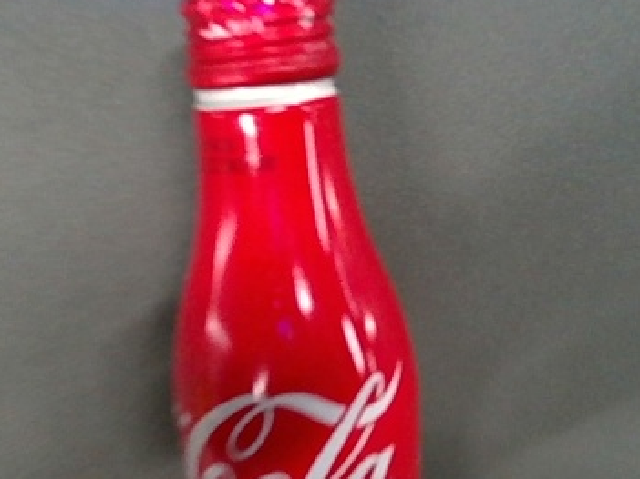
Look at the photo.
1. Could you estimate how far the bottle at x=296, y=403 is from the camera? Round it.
about 13 cm
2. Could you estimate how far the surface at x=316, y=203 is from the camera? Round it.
about 13 cm
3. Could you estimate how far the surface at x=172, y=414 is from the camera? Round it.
about 16 cm
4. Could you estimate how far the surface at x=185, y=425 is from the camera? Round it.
about 14 cm
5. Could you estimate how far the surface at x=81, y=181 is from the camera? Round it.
about 15 cm
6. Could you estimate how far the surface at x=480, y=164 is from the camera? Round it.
about 16 cm
